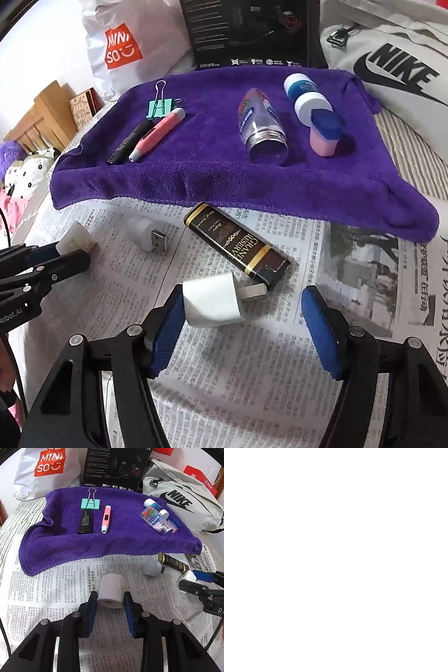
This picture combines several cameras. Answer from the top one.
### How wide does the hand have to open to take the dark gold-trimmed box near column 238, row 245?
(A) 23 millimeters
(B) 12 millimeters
(A)

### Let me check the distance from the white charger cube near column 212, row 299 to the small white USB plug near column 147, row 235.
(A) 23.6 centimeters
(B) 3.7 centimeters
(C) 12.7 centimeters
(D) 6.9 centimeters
(D)

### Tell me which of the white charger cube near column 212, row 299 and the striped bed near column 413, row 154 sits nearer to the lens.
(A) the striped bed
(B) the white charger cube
(B)

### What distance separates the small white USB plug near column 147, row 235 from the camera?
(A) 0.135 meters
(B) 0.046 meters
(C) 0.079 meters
(A)

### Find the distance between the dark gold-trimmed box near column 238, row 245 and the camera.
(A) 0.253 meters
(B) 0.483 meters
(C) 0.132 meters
(C)

